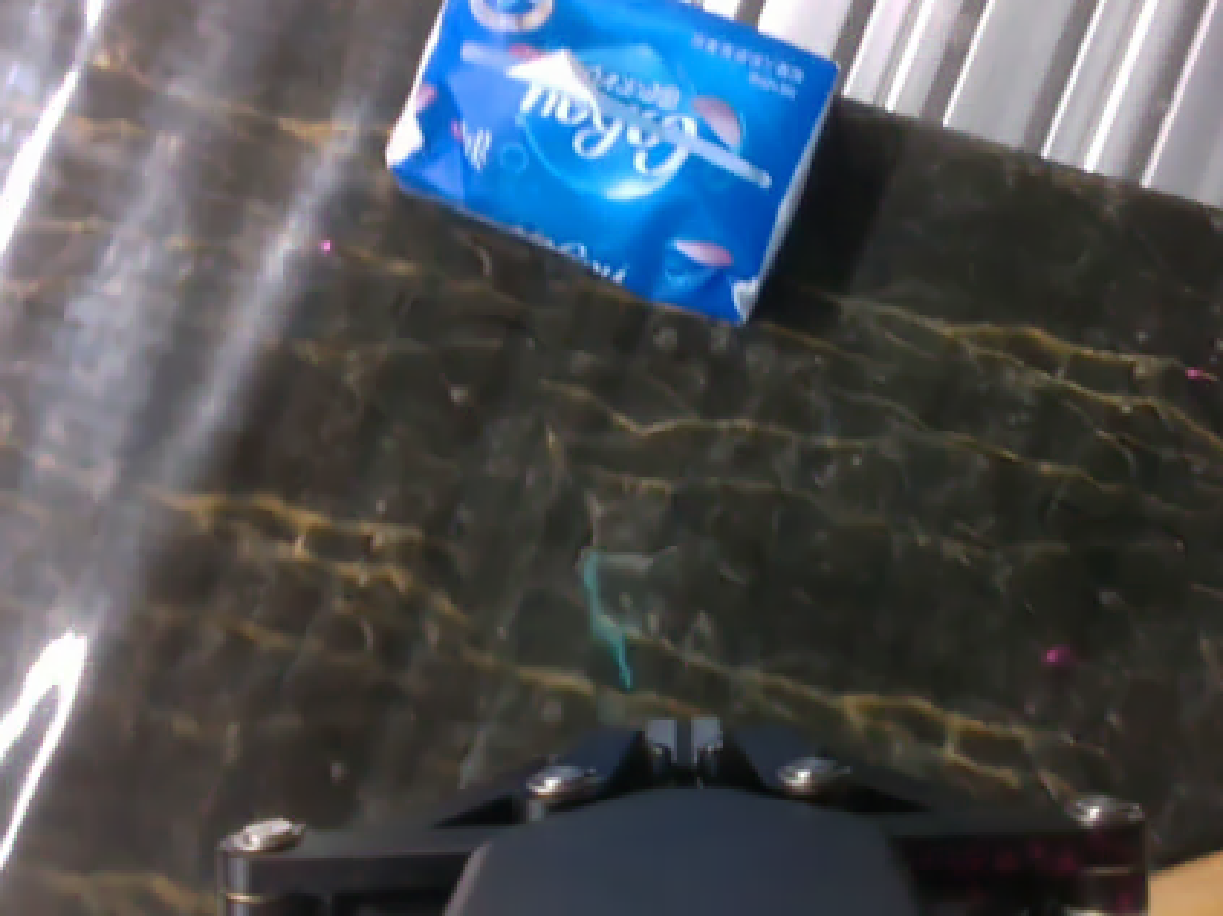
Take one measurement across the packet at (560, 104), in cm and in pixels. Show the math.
Physical span ≈ 13.7 cm
Edges: (429, 49), (794, 203)
Apparent span = √((794 − 429)² + (203 − 49)²) = 396 px
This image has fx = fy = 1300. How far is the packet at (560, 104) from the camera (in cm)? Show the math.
Depth = focal length × physical span / apparent span = 1300 × 13.7 / 396 = 45.0 cm
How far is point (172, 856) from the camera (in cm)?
49.2
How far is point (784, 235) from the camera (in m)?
0.50
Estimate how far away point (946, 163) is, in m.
0.50
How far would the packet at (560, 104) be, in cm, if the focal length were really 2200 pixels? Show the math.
Depth = focal length × physical span / apparent span = 2200 × 13.7 / 396 = 76.1 cm
